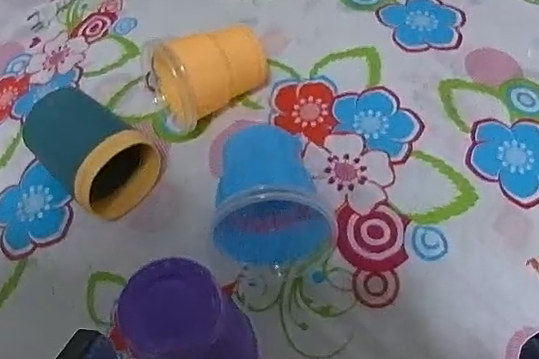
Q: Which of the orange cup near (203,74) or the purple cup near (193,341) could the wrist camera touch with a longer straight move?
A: the orange cup
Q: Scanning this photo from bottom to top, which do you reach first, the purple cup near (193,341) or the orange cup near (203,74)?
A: the purple cup
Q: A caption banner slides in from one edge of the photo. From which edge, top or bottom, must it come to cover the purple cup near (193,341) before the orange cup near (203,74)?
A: bottom
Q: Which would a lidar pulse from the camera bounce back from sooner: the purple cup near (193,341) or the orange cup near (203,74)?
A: the purple cup
